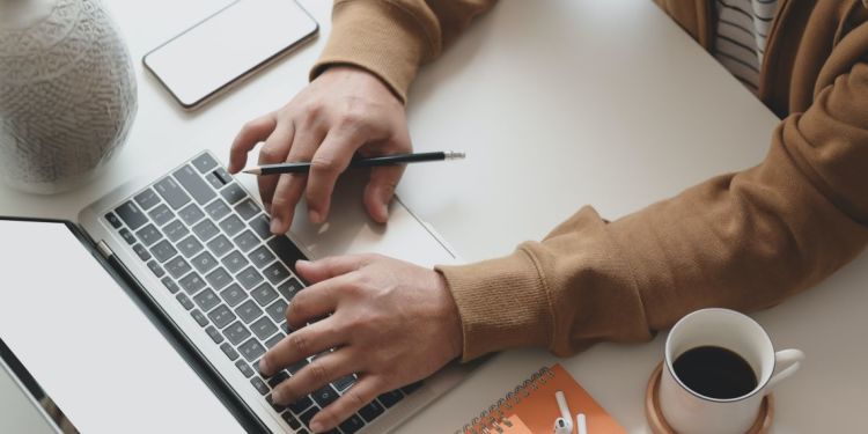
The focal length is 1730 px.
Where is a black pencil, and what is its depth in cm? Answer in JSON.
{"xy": [358, 162], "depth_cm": 140.8}
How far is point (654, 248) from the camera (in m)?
1.334
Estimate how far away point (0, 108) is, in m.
1.304
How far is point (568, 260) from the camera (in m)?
1.325
